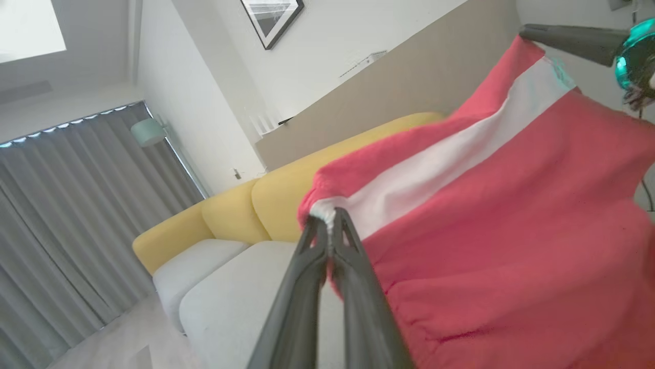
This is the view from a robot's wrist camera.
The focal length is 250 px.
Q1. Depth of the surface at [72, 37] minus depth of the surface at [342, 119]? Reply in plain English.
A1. Depth difference is 78 cm.

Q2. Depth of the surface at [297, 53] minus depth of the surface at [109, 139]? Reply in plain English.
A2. Depth difference is -132 cm.

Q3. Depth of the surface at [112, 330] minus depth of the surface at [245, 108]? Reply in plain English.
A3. Depth difference is 47 cm.

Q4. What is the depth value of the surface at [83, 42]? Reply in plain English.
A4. 201 cm from the camera.

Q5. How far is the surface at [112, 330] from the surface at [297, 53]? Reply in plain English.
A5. Approximately 289 cm.

